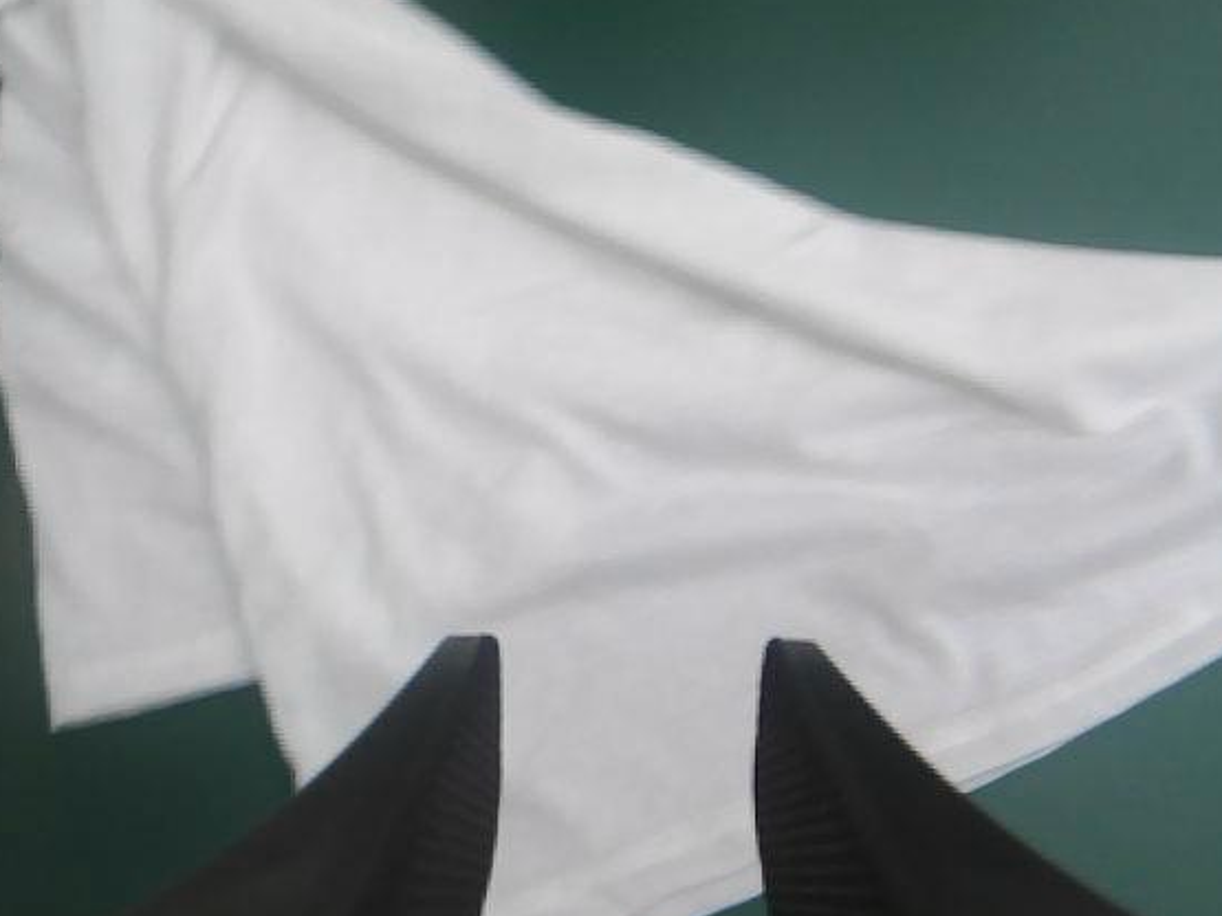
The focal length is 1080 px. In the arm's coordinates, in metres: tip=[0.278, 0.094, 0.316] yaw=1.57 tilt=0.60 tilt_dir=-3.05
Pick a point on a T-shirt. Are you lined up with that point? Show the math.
T-shirt: at (575, 393)
Going straight down, the gripper lands at: (660, 700)
Offset right in the picture ≈ -0.030 m
Offset up in the picture ≈ 0.100 m
Picture right, in the arm's axes = (cos(yaw), sin(yaw)) = (cos(1.57), sin(1.57)) = (0.001, 1.000)
Picture up, in the arm's axes = (-sin(yaw), cos(yaw)) = (-1.000, 0.001)
Move = offset right × picture right + offset up × picture up = -0.030 × (0.001, 1.000) + 0.100 × (-1.000, 0.001) = (-0.100, -0.030) m
New position = tip + move = (0.278, 0.094) + (-0.100, -0.030) = (0.178, 0.064) m
Distance to move = √((-0.100)² + (-0.030)²) = 0.104 m
Lined up (within 0.02 m)? 0.104 ≥ 0.02, so no
